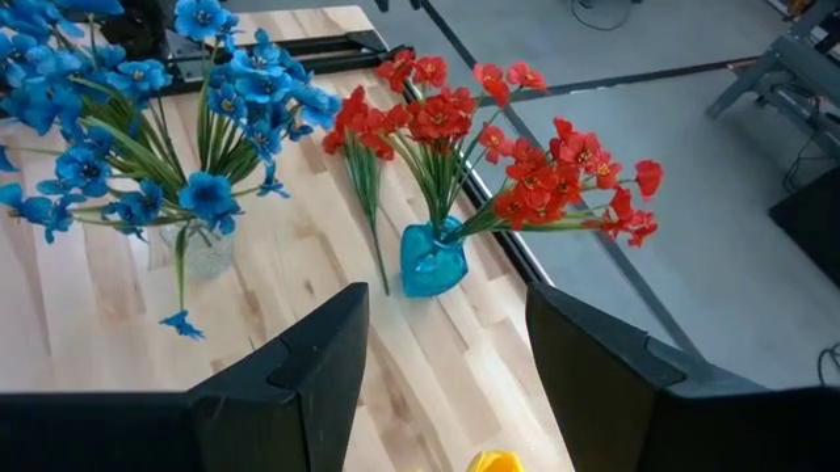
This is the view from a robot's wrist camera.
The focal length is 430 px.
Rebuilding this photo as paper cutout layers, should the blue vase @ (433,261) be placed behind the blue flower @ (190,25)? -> Yes
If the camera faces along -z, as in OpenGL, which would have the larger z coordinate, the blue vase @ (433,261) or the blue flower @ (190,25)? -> The blue flower
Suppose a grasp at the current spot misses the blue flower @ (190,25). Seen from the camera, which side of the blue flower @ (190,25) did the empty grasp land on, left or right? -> Right
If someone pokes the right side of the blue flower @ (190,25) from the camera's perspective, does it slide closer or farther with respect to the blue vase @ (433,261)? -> Farther
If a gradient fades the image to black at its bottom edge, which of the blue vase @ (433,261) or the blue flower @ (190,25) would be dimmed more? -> The blue vase
